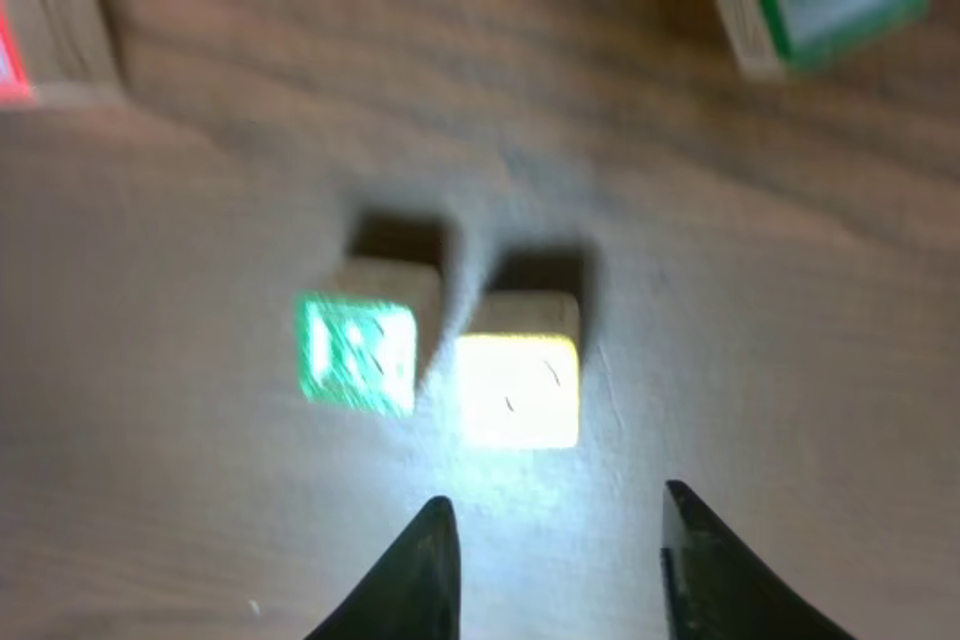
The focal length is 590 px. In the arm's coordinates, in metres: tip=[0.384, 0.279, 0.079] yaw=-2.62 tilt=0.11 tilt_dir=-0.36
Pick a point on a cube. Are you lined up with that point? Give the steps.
Cube: at (517, 350)
Spot straight below the gripper: (558, 389)
Error right in the picture ≈ -0.010 m
Error up in the picture ≈ 0.010 m
Picture right, in the arm's axes = (cos(yaw), sin(yaw)) = (cos(-2.62), sin(-2.62)) = (-0.867, -0.498)
Picture up, in the arm's axes = (-sin(yaw), cos(yaw)) = (0.498, -0.867)
Move = error right × picture right + error up × picture up = -0.010 × (-0.867, -0.498) + 0.010 × (0.498, -0.867) = (0.014, -0.004) m
Target = tip + move = (0.384, 0.279) + (0.014, -0.004) = (0.398, 0.275) m
Length of the move = √(0.014² + (-0.004)²) = 0.015 m
Lined up (within 0.02 m)? 0.015 < 0.02, so yes
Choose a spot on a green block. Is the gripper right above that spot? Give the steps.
Green block: at (357, 332)
Spot straight below the gripper: (558, 389)
Error right in the picture ≈ -0.051 m
Error up in the picture ≈ 0.014 m
Picture right, in the arm's axes = (cos(yaw), sin(yaw)) = (cos(-2.62), sin(-2.62)) = (-0.867, -0.498)
Picture up, in the arm's axes = (-sin(yaw), cos(yaw)) = (0.498, -0.867)
Move = error right × picture right + error up × picture up = -0.051 × (-0.867, -0.498) + 0.014 × (0.498, -0.867) = (0.051, 0.013) m
Target = tip + move = (0.384, 0.279) + (0.051, 0.013) = (0.435, 0.292) m
Length of the move = √(0.051² + 0.013²) = 0.053 m
Lined up (within 0.02 m)? 0.053 ≥ 0.02, so no
